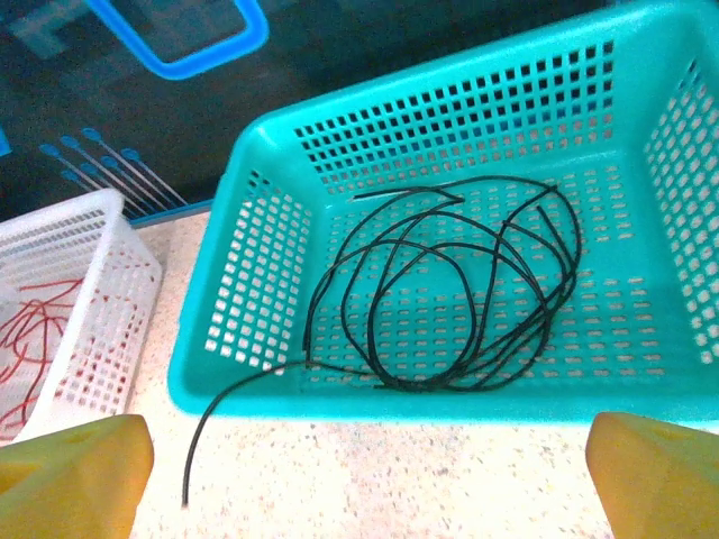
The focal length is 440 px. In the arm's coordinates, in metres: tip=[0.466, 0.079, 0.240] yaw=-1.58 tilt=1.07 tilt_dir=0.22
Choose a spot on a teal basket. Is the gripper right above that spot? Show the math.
Teal basket: at (271, 282)
Going straight down, the gripper lands at: (508, 509)
Offset right in the image ≈ -0.160 m
Offset up in the image ≈ 0.176 m
Image right, in the arm's axes = (cos(yaw), sin(yaw)) = (cos(-1.58), sin(-1.58)) = (-0.009, -1.000)
Image up, in the arm's axes = (-sin(yaw), cos(yaw)) = (1.000, -0.009)
Move = offset right · image right + offset up · image up = -0.160 · (-0.009, -1.000) + 0.176 · (1.000, -0.009) = (0.177, 0.158) m
Goal = tip + move = (0.466, 0.079) + (0.177, 0.158) = (0.643, 0.237) m
Length of the move = √(0.177² + 0.158²) = 0.237 m
Lined up (within 0.02 m)? 0.237 ≥ 0.02, so no
